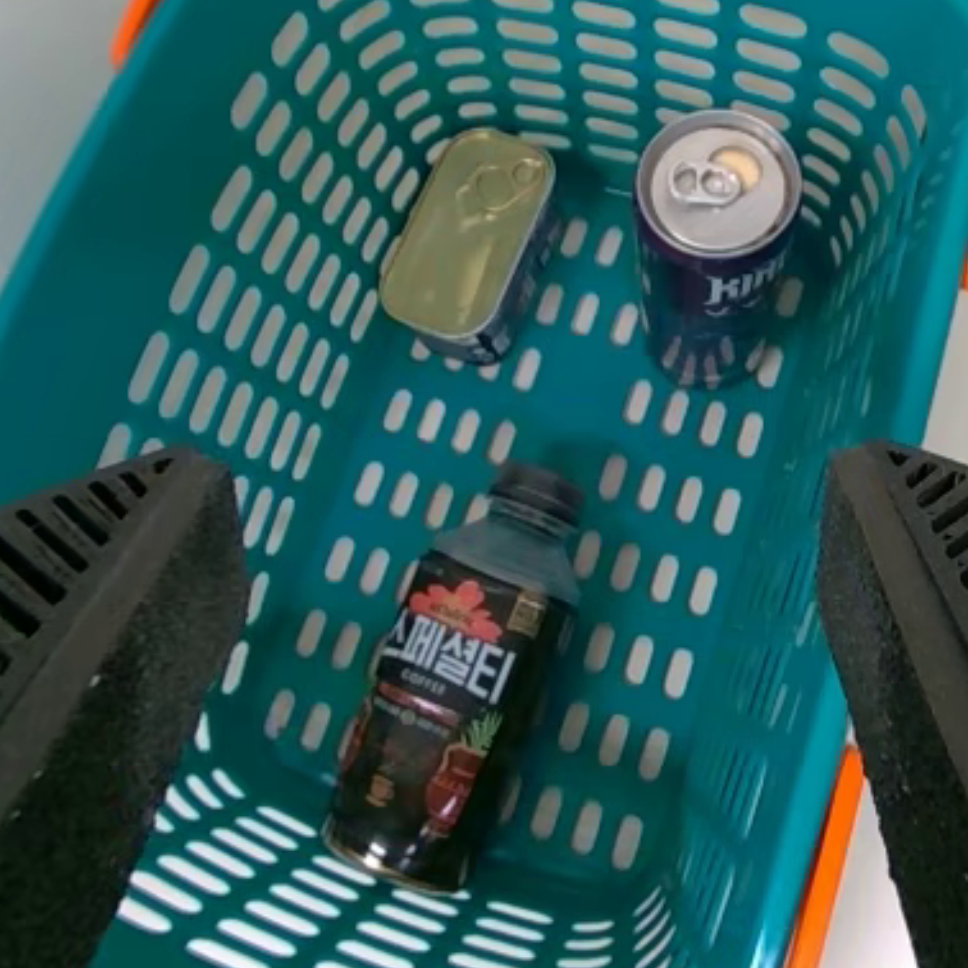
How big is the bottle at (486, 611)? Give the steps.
Physical size ≈ 16.2 cm
Edge pixels: (379, 872), (545, 469)
Apparent size = √((545 - 379)² + (872 - 469)²) = 436 px
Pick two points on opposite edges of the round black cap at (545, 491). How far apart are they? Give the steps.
Physical size ≈ 3.6 cm
Edge pixels: (498, 474), (579, 504)
Apparent size = √((579 - 498)² + (504 - 474)²) = 86 px
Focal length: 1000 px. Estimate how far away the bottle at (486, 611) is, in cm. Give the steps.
Distance = focal length × physical size / apparent size = 1000 × 16.2 / 436 = 37.2 cm
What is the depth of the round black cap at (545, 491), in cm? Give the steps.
Distance = focal length × physical size / apparent size = 1000 × 3.6 / 86 = 41.9 cm
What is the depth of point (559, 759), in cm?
43.2
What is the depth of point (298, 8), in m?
0.375
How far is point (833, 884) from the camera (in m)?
0.224
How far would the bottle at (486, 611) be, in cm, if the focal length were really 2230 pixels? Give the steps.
Distance = focal length × physical size / apparent size = 2230 × 16.2 / 436 = 82.9 cm
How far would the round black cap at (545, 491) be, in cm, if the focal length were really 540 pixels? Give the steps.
Distance = focal length × physical size / apparent size = 540 × 3.6 / 86 = 22.6 cm
